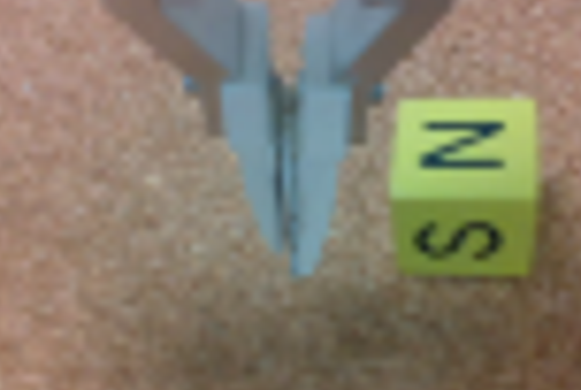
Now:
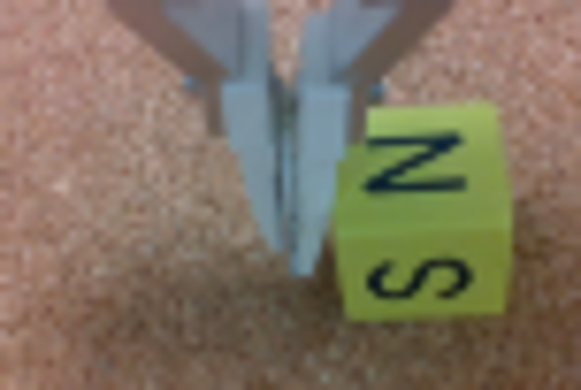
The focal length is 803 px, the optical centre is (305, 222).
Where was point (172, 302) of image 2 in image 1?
[258, 271]
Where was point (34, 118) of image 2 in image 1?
[115, 117]
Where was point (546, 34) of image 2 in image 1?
[566, 31]
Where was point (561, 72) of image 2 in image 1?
out of view
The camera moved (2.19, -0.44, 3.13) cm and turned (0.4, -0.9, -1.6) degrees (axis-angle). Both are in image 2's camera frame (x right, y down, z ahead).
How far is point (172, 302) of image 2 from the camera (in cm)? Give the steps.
Same point in image 1: (258, 271)
Lens distortion: small
Without the rotation = (258, 271) rotated by (-0.4, 0.9, 1.6) degrees = (269, 275)
Shift in x = 269 − 172 = 97 px
Pixels from centre = 269 − 305 = -36 px
Depth = (focal length × move right − pixels from centre × move ahead) ÷ shift = (803 × 2.19 − (-36) × 3.13) ÷ 97 = (1758.57 − (-112.68)) ÷ 97 = 1871.25 ÷ 97 = 19.3 cm
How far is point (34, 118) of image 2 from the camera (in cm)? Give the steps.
Same point in image 1: (115, 117)
Lens distortion: small
Without the rotation = (115, 117) rotated by (-0.4, 0.9, 1.6) degrees = (131, 118)
Shift in x = 131 − 34 = 97 px
Pixels from centre = 131 − 305 = -174 px
Depth = (focal length × move right − pixels from centre × move ahead) ÷ shift = (803 × 2.19 − (-174) × 3.13) ÷ 97 = (1758.57 − (-544.62)) ÷ 97 = 2303.19 ÷ 97 = 23.7 cm
